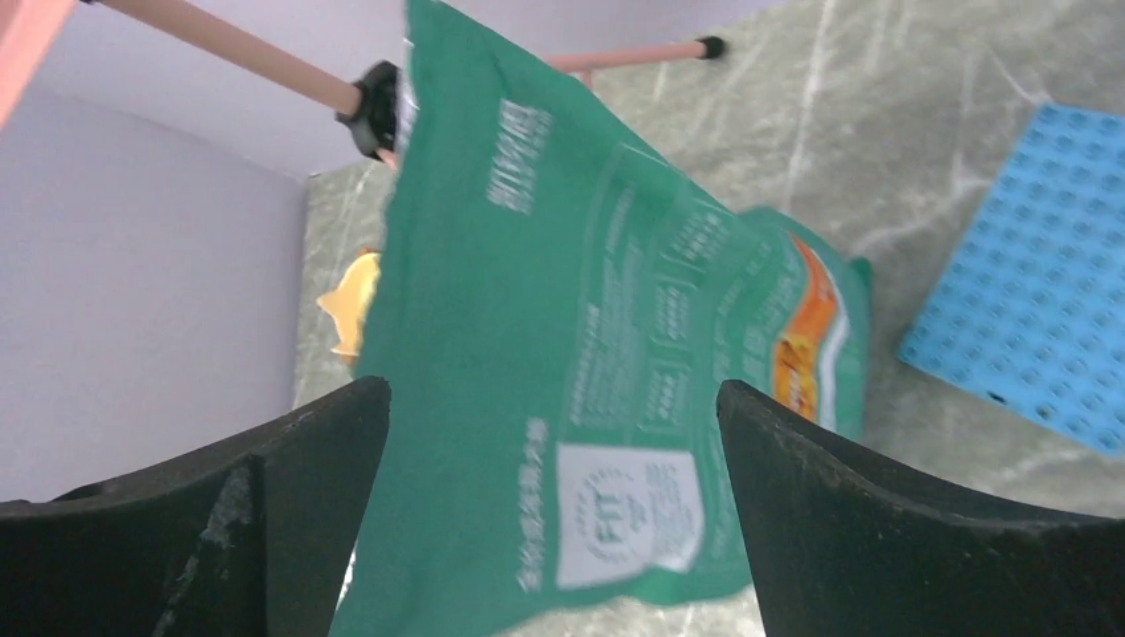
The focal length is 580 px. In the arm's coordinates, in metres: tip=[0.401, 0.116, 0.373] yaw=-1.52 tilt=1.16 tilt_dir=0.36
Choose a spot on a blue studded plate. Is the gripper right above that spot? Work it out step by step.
Blue studded plate: pixel (1018, 331)
Going straight down, the gripper lands at: (844, 412)
Error right in the picture ~ 0.113 m
Error up in the picture ~ 0.049 m
Picture right, in the arm's axes = (cos(yaw), sin(yaw)) = (cos(-1.52), sin(-1.52)) = (0.051, -0.999)
Picture up, in the arm's axes = (-sin(yaw), cos(yaw)) = (0.999, 0.051)
Move = error right * picture right + error up * picture up = 0.113 * (0.051, -0.999) + 0.049 * (0.999, 0.051) = (0.055, -0.110) m
Target = tip + move = (0.401, 0.116) + (0.055, -0.110) = (0.456, 0.006) m
Distance to move = sqrt(0.055**2 + (-0.110)**2) = 0.123 m
Lined up (within 0.02 m)? 0.123 >= 0.02, so no
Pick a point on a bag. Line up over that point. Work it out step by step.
Bag: pixel (588, 295)
Going straight down, the gripper lands at: (844, 412)
Error right in the picture ~ -0.030 m
Error up in the picture ~ 0.041 m
Picture right, in the arm's axes = (cos(yaw), sin(yaw)) = (cos(-1.52), sin(-1.52)) = (0.051, -0.999)
Picture up, in the arm's axes = (-sin(yaw), cos(yaw)) = (0.999, 0.051)
Move = error right * picture right + error up * picture up = -0.030 * (0.051, -0.999) + 0.041 * (0.999, 0.051) = (0.039, 0.032) m
Target = tip + move = (0.401, 0.116) + (0.039, 0.032) = (0.440, 0.148) m
Distance to move = sqrt(0.039**2 + 0.032**2) = 0.050 m
Already lined up (within 0.02 m)? 0.050 >= 0.02, so no
